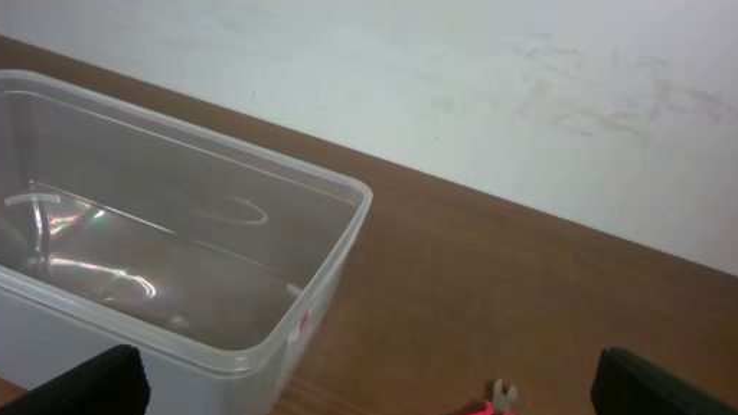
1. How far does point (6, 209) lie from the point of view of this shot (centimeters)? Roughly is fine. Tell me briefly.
38 cm or so.
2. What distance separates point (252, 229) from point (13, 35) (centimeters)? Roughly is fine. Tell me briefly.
Around 65 cm.
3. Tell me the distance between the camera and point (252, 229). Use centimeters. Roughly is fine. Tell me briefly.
Around 38 cm.
